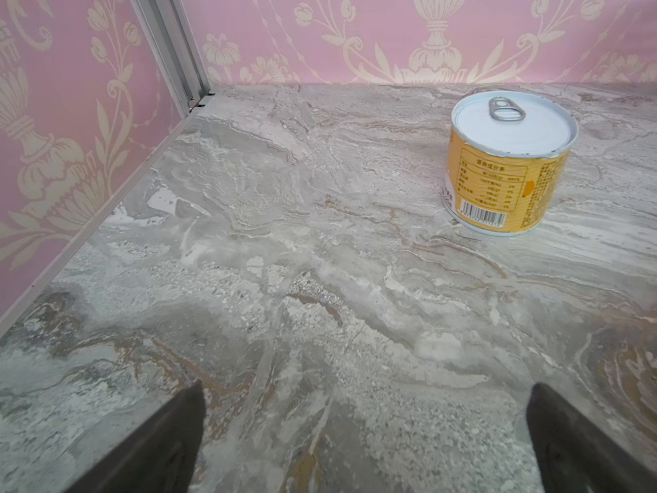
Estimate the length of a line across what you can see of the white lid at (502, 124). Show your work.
Actual size ≈ 7.5 cm
Edge pixels: (453, 124), (576, 124)
Size in the image = 576 - 453 = 123 px
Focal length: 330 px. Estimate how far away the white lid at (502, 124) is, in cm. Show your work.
Distance = focal length × actual size / size in the image = 330 × 7.5 / 123 = 20.1 cm
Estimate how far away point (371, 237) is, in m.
0.23
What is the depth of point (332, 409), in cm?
15.8
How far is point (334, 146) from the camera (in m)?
0.31
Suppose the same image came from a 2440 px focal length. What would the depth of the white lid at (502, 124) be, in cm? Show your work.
Distance = focal length × actual size / size in the image = 2440 × 7.5 / 123 = 148.8 cm
